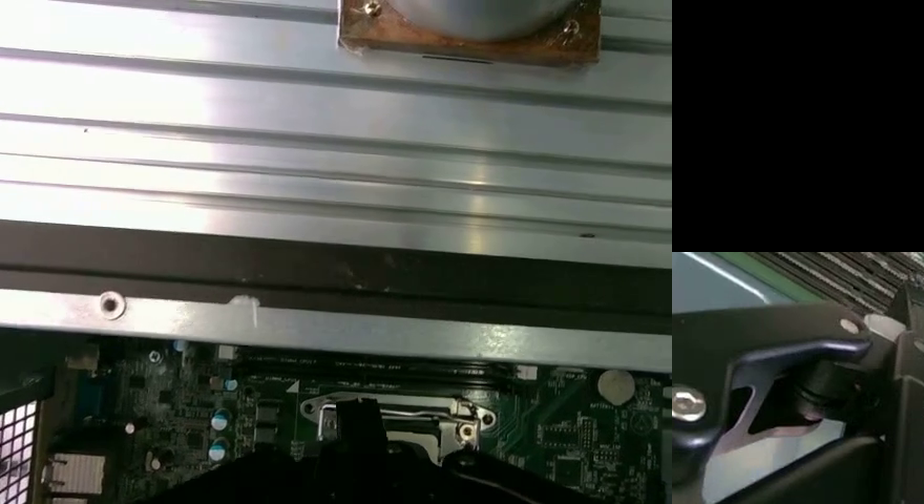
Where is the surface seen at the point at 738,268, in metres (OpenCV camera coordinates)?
(-0.025, -0.048, 0.219)

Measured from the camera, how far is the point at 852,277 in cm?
20.9

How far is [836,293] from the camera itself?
8.51 inches

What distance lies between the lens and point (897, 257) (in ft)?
0.65

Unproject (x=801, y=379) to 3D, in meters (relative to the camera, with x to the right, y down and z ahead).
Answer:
(0.001, 0.000, 0.108)

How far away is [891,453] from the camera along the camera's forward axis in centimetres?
8.0

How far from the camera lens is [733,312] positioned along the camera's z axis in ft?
0.33

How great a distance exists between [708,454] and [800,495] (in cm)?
1.5

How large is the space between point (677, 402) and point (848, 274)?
14.7cm

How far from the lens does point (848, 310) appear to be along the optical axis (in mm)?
117

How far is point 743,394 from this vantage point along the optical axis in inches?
3.88

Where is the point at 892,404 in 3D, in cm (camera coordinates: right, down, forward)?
(1.8, 0.5, 9.3)

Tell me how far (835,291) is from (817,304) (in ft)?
0.34

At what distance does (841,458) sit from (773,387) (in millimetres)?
34

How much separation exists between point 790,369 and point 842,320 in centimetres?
1.8

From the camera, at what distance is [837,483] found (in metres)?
0.08

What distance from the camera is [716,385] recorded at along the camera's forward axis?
0.08m
